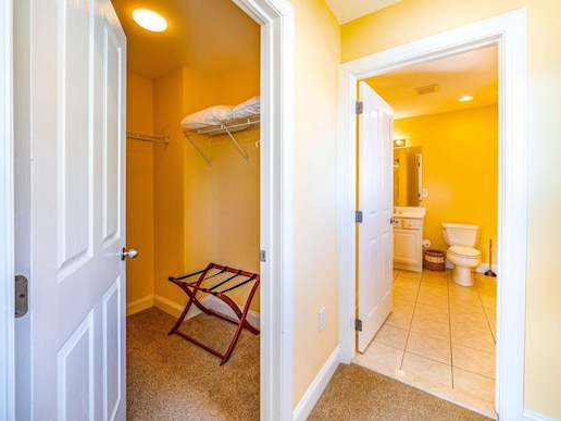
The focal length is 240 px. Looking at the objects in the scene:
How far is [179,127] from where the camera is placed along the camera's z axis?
2.26 metres

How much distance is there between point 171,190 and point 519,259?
256 cm

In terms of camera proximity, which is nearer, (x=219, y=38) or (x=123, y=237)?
(x=123, y=237)

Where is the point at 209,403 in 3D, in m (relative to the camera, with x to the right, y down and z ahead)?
(-0.40, 1.10, 1.41)

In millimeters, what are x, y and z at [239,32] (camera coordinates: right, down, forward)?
(-285, -1271, 1756)

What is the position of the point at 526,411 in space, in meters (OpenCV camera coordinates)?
(1.23, 1.00, 1.16)

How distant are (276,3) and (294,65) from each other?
0.79 feet

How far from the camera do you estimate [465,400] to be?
4.47ft

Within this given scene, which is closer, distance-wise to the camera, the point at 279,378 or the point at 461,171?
the point at 279,378

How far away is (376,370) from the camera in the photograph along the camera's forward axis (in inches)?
64.1

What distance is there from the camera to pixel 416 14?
1.42m

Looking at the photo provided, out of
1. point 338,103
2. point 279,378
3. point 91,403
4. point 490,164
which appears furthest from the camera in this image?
point 490,164

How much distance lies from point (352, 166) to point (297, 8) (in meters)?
0.94

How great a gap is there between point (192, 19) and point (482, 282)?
415 centimetres

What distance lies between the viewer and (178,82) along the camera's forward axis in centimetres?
228

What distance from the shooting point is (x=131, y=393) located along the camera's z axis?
148 centimetres

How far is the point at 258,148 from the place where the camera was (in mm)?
2108

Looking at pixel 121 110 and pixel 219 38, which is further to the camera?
pixel 219 38

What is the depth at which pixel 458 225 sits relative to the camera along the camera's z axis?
134 inches

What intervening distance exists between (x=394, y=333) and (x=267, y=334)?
57.4 inches

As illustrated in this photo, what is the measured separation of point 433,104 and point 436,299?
2.55 meters

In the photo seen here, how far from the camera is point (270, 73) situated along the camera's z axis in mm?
1104

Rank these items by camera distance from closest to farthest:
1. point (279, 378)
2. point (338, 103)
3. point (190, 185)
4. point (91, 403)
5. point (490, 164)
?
point (91, 403)
point (279, 378)
point (338, 103)
point (190, 185)
point (490, 164)
